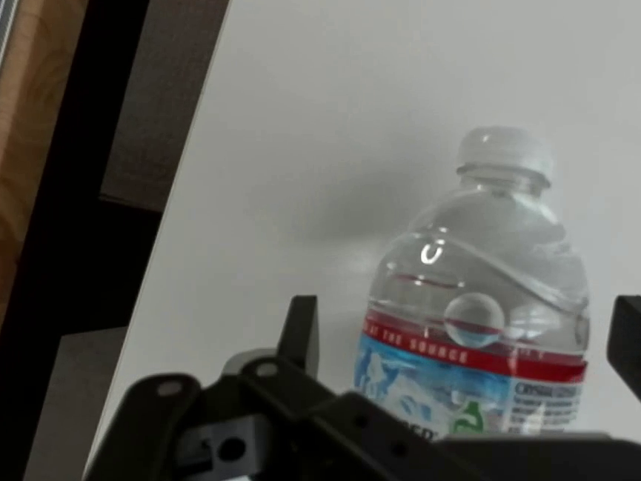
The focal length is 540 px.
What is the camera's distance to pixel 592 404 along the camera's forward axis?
178mm

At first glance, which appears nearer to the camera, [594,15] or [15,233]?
[594,15]

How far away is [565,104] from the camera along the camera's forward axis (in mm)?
186

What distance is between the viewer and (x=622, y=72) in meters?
0.182

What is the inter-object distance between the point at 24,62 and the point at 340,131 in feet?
0.655

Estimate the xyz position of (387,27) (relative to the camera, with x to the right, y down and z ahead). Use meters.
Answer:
(0.026, -0.080, 0.204)

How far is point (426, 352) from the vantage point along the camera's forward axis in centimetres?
13.7

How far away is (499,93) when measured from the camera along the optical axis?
192 mm

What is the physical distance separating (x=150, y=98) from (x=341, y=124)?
3.451 feet

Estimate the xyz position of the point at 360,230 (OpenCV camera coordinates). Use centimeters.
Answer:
(1.5, -0.4, 20.2)

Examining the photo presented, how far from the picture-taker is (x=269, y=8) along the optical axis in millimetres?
217

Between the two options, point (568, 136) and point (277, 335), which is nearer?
point (568, 136)

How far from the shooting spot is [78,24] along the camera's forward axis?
0.338 meters

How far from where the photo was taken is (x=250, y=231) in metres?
0.213

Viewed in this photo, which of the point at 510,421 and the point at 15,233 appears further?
the point at 15,233

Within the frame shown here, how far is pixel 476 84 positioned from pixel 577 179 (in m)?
0.050

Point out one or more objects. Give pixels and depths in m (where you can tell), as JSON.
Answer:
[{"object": "capped water bottle", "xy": [480, 268]}, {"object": "label", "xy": [435, 380], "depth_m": 0.135}]
